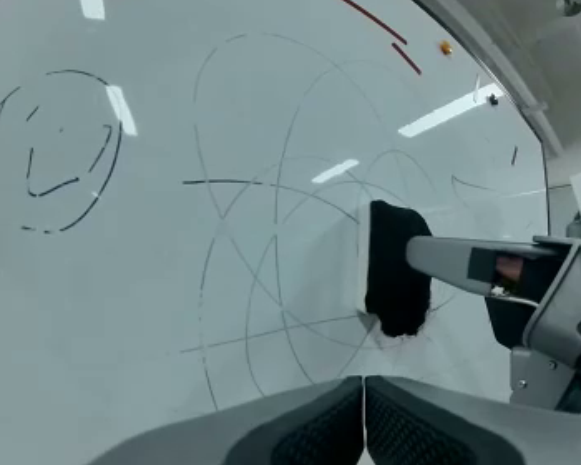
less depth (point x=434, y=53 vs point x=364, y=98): point x=364, y=98
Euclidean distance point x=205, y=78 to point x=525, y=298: 289 mm
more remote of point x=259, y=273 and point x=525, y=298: point x=259, y=273
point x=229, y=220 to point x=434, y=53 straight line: 444 mm
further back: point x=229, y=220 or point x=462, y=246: point x=229, y=220
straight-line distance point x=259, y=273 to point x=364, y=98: 231 mm
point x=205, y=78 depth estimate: 212 mm
